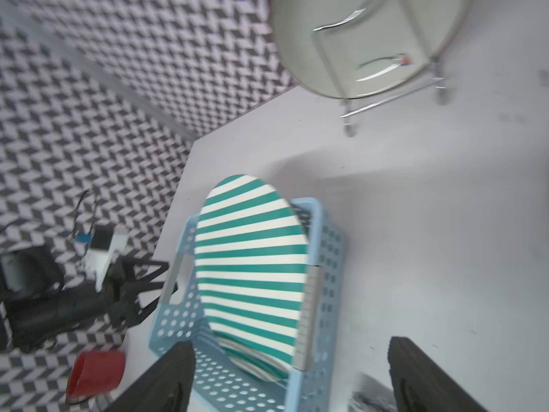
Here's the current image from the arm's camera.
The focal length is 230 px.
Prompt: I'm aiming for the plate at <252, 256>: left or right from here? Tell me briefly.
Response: The plate at <252, 256> is positioned to the gripper's left.

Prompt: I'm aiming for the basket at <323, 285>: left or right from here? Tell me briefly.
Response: The basket at <323, 285> is positioned to the gripper's right.

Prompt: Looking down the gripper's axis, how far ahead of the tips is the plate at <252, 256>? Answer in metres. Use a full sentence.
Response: The forward distance from the fingertips along the approach axis to the plate at <252, 256> is 0.172 m.

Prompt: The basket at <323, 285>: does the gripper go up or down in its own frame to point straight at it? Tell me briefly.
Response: It's down.

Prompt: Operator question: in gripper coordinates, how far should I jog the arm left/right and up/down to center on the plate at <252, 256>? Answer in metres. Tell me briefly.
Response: Go 0.026 m left and 0.088 m down.

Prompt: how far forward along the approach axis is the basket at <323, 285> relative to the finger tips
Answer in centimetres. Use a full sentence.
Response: The basket at <323, 285> lies ahead of the gripper tips, along the gripper axis, by 10.5 cm.

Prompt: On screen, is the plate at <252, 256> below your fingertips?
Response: No.

